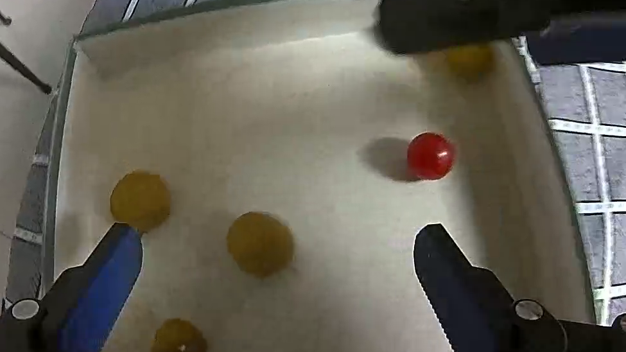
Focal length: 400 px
To widen the gap between the red cherry tomato at pixel (431, 155) and the yellow-green fruit at pixel (259, 243) by nudging only the yellow-green fruit at pixel (259, 243), which side of the yellow-green fruit at pixel (259, 243) do you touch, left or right, in the camera's view? Right.
Exchanging the yellow-green fruit at pixel (259, 243) with the red cherry tomato at pixel (431, 155), does the yellow-green fruit at pixel (259, 243) travel toward the image's right or left side? Right.
